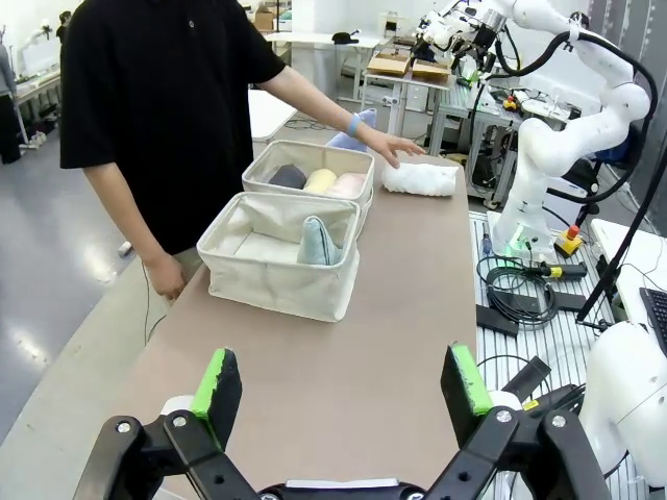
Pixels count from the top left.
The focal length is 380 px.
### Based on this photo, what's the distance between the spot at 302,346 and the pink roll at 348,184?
about 407 millimeters

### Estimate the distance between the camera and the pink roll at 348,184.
about 880 millimeters

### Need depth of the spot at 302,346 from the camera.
about 655 millimeters

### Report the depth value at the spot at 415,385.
about 604 millimeters

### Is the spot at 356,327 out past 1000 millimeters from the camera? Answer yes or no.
no

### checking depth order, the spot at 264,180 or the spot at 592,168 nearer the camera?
the spot at 264,180

